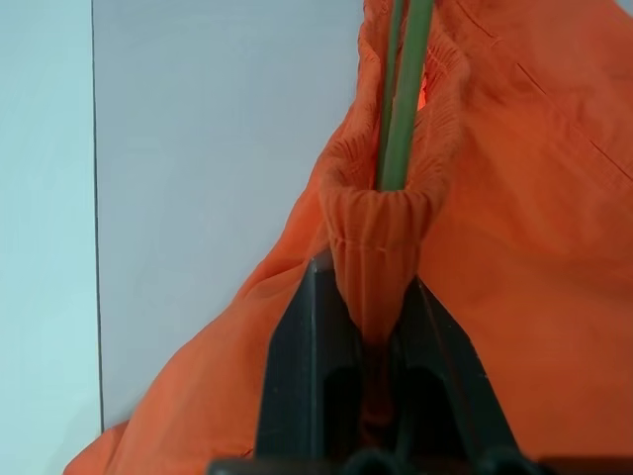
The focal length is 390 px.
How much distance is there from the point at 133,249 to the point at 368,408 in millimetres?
241

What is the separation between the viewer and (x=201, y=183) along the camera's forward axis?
0.26m

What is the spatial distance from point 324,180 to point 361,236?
0.040ft

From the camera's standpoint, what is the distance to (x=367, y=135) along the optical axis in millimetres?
78

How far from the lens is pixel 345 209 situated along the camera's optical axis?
2.34 inches

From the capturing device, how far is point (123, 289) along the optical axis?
26.1 centimetres

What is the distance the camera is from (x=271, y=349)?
6.3 cm

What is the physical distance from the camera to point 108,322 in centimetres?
25.9

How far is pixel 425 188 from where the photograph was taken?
0.209 ft

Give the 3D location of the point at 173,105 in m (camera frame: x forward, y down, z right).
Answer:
(0.284, -0.097, -0.104)

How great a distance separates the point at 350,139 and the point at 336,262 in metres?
0.03

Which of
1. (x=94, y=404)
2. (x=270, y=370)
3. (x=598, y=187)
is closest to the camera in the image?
(x=270, y=370)

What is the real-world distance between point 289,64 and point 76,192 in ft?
0.60

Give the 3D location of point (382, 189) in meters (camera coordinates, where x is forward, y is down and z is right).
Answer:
(0.069, -0.009, 0.012)

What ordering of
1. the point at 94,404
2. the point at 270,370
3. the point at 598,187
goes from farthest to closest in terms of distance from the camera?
1. the point at 94,404
2. the point at 598,187
3. the point at 270,370

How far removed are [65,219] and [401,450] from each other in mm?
306

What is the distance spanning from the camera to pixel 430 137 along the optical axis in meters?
0.08

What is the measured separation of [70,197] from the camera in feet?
0.96

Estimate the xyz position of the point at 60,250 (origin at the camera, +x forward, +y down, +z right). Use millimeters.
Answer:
(283, 9, -187)

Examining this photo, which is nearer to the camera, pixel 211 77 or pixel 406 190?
pixel 406 190

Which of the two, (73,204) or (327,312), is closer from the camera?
(327,312)

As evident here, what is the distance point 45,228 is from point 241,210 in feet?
0.53

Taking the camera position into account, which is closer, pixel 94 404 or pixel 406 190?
pixel 406 190
